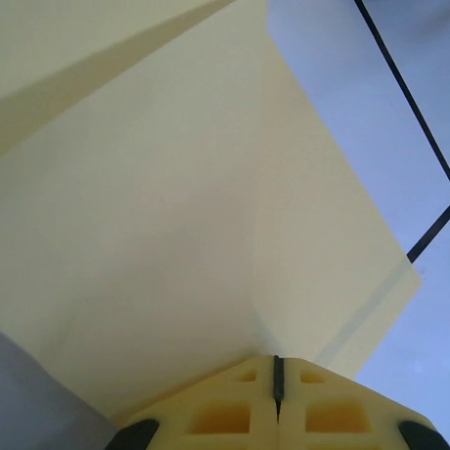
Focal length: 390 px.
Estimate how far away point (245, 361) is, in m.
0.09
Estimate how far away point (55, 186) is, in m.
0.08
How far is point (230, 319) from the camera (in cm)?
9.4
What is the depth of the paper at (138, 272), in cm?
10.0
